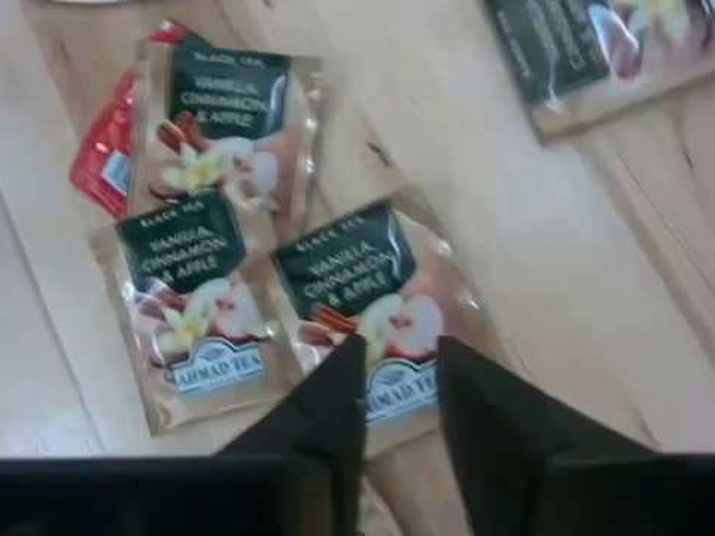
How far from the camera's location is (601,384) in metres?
0.14

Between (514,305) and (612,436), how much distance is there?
91 mm

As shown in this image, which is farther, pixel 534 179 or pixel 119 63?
pixel 119 63

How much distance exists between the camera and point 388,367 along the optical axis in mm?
159

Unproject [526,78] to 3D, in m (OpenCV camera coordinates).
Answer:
(0.054, -0.061, 0.155)

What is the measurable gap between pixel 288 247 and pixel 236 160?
3.8 centimetres

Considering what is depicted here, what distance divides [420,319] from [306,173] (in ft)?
0.21

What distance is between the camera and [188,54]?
17.5 cm

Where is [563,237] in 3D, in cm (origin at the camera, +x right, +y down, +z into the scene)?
(6.4, -0.9, 15.0)

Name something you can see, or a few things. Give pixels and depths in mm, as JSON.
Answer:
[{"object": "white-and-green sachet", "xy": [391, 358], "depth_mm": 159}]

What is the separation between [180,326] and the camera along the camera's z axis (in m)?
0.17

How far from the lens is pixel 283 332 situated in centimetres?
16.8

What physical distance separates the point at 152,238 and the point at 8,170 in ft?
0.29

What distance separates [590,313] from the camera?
14.7 cm

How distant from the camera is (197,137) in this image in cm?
17.4

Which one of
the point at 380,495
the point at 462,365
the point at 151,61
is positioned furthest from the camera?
the point at 151,61

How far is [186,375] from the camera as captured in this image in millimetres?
172

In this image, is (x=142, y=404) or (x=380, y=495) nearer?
(x=380, y=495)
